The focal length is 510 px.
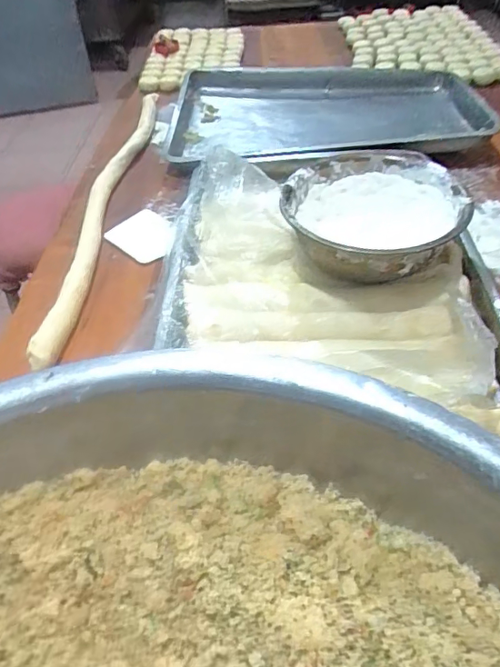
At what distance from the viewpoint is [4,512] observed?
0.373m

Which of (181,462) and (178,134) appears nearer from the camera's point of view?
(181,462)

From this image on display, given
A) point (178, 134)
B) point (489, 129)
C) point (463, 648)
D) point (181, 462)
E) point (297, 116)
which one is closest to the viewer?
point (463, 648)

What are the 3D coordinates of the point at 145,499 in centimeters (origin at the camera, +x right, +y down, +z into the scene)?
(-7.9, 12.7, 38.6)

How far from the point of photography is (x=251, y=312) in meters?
0.614

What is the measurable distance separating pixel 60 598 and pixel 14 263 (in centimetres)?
96.5

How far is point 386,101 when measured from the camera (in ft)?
3.374

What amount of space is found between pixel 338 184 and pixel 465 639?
0.584 m

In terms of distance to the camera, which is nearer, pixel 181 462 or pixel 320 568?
pixel 320 568

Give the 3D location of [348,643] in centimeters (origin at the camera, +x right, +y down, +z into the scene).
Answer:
(6.0, 18.9, 30.8)

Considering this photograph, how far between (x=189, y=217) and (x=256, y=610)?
0.549 m

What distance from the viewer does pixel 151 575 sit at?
34.7 centimetres

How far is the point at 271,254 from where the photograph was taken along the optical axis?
0.678m

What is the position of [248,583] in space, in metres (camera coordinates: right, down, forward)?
(-0.001, 0.166, 0.336)

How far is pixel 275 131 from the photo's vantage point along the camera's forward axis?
1.111m

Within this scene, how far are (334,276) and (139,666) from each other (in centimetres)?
44.5

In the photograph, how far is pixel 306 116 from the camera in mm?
1119

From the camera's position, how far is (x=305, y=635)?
1.024 feet

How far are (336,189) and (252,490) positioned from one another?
488mm

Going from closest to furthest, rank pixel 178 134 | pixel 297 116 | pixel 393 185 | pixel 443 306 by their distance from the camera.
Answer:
pixel 443 306
pixel 393 185
pixel 178 134
pixel 297 116

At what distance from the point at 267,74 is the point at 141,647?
1188 mm

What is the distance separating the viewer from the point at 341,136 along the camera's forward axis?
1072mm
